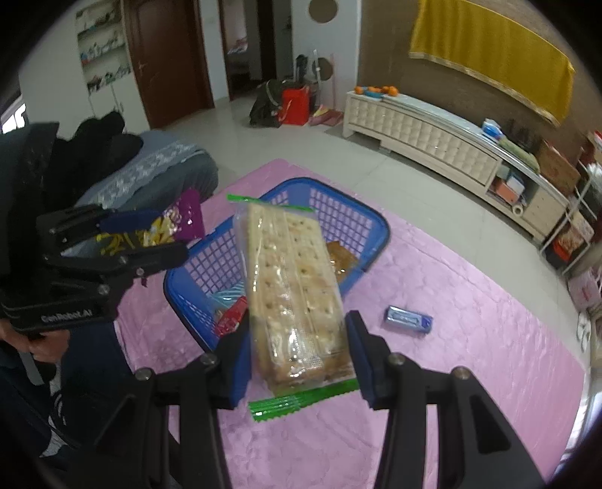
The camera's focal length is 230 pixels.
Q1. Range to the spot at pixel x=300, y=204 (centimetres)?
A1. Estimated at 37.3 centimetres.

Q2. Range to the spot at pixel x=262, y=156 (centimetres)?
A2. Estimated at 146.0 centimetres.

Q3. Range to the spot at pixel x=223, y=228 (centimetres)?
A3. Estimated at 29.3 centimetres.

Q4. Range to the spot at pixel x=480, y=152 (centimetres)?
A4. Estimated at 97.3 centimetres.

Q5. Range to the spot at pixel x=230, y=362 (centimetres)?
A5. Estimated at 7.6 centimetres.

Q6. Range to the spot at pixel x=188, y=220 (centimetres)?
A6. Estimated at 14.6 centimetres.

